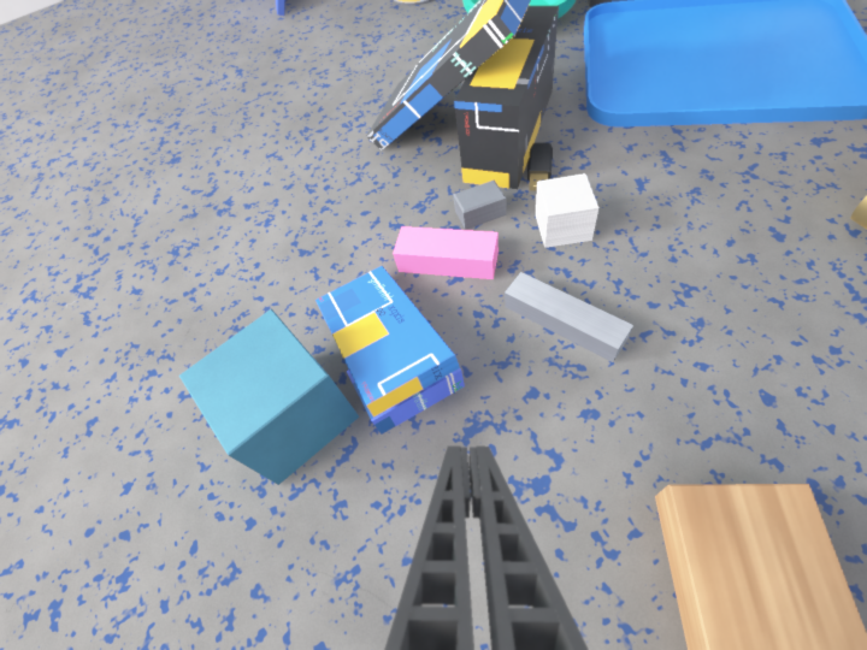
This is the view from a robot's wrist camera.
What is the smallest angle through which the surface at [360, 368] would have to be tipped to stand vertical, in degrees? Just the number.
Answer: 72
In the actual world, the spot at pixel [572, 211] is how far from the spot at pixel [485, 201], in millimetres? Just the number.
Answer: 57
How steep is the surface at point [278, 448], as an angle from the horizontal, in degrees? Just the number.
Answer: 90
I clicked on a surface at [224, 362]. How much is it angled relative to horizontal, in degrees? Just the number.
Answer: 0
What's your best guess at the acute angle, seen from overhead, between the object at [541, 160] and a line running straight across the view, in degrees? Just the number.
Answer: 80
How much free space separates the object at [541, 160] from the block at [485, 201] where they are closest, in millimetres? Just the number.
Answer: 22
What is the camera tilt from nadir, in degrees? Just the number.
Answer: 33
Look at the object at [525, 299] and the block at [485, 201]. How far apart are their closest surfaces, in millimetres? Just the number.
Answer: 57
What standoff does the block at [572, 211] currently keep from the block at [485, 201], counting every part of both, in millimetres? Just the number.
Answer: 19
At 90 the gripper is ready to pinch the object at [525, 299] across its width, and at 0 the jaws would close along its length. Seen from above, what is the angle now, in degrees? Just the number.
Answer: 37
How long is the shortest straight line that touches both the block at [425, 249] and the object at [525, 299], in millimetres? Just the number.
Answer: 17
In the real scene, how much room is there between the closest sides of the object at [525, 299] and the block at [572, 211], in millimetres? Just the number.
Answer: 34
